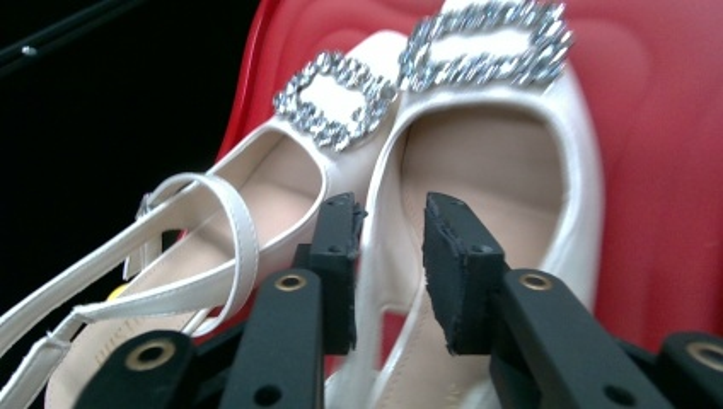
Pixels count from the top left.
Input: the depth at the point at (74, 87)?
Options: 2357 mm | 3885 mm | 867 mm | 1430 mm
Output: 867 mm
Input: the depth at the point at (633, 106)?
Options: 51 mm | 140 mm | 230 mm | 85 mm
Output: 140 mm
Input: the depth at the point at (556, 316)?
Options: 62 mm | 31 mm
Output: 62 mm
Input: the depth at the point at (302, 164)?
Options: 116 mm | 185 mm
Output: 185 mm
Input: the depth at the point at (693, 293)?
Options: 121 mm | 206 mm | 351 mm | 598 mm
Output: 121 mm
